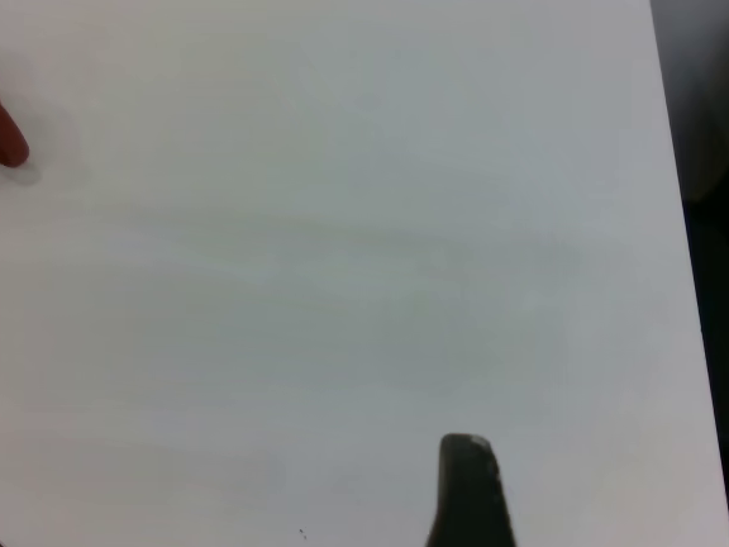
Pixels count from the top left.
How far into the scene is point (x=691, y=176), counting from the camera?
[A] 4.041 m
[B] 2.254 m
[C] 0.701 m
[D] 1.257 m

[D]

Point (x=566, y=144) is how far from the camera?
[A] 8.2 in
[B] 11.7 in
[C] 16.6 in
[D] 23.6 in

[D]

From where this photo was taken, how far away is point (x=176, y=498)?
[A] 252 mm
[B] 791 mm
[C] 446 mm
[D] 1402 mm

[C]

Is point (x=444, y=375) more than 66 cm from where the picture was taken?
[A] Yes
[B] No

[B]

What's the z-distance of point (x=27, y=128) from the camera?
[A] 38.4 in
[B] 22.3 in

[B]

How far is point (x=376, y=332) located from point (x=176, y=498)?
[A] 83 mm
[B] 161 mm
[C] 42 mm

[B]

